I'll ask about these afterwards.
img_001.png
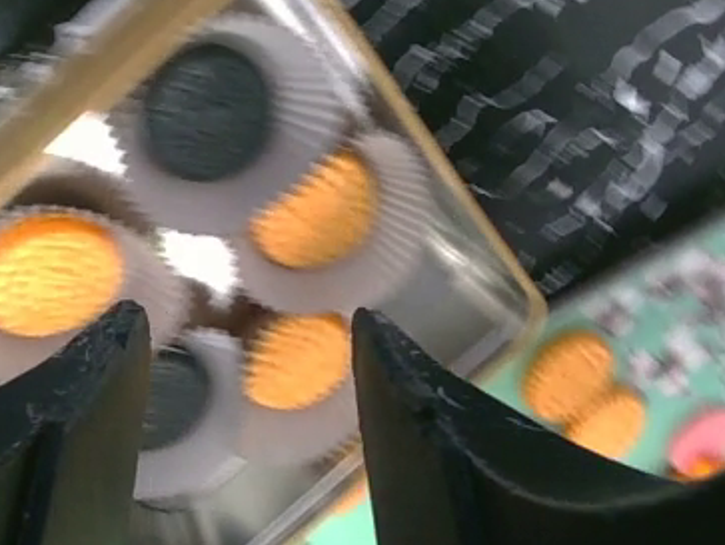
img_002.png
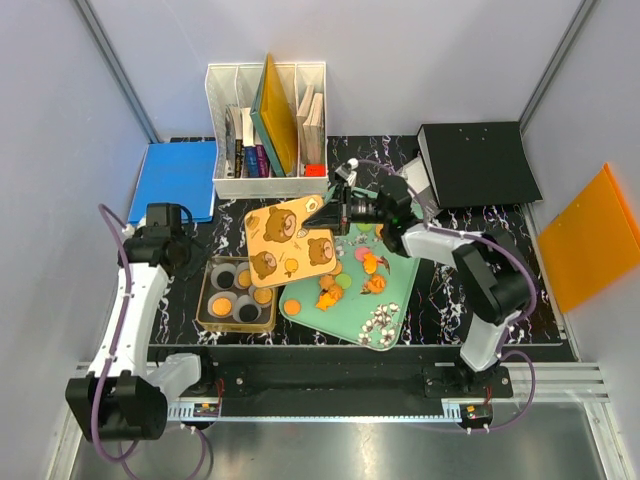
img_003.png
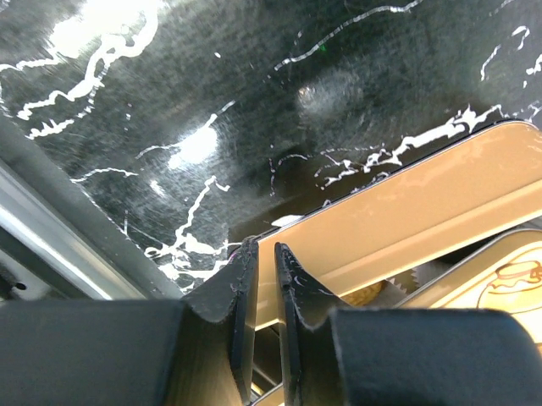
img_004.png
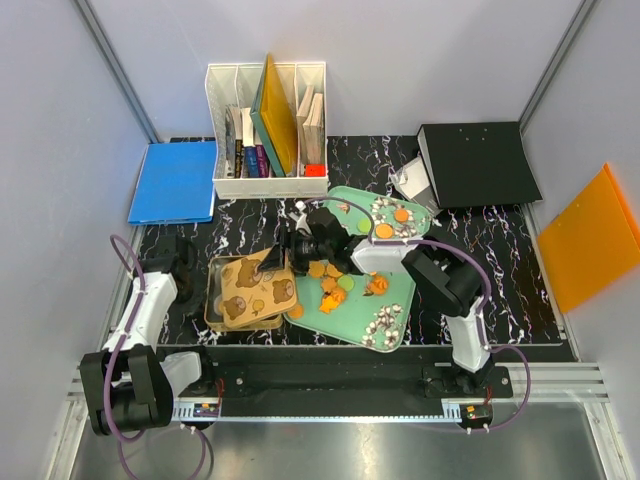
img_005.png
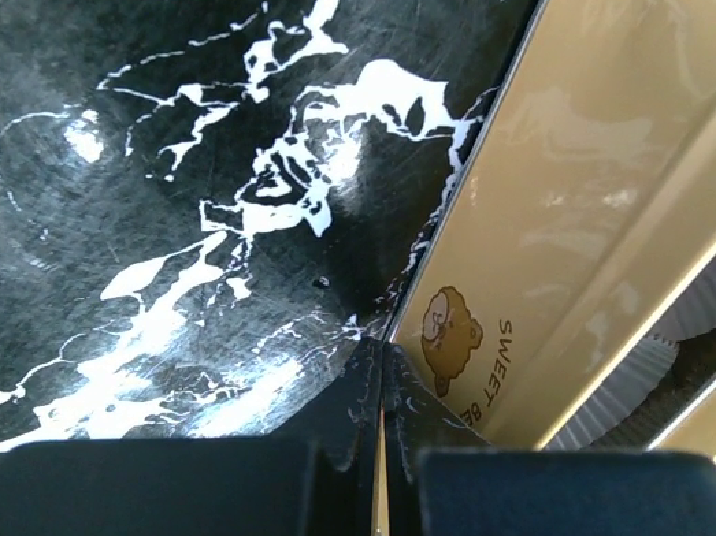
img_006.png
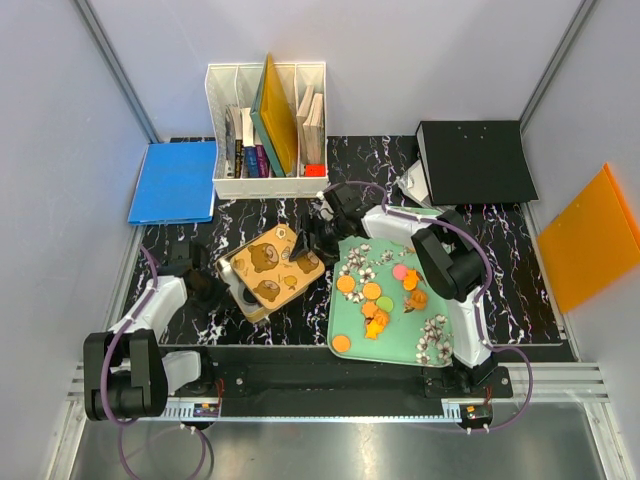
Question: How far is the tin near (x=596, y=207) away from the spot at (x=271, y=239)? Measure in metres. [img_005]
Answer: The distance of the tin near (x=596, y=207) from the spot at (x=271, y=239) is about 0.070 m.

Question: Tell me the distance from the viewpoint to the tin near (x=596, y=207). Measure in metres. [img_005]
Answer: Along the camera's viewing axis, the tin near (x=596, y=207) is 0.081 m out.

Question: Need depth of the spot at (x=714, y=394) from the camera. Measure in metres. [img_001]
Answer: In camera coordinates, the spot at (x=714, y=394) has a depth of 0.471 m.

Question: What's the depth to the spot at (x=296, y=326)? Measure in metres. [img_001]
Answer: From where the picture was taken, the spot at (x=296, y=326) is about 0.303 m away.

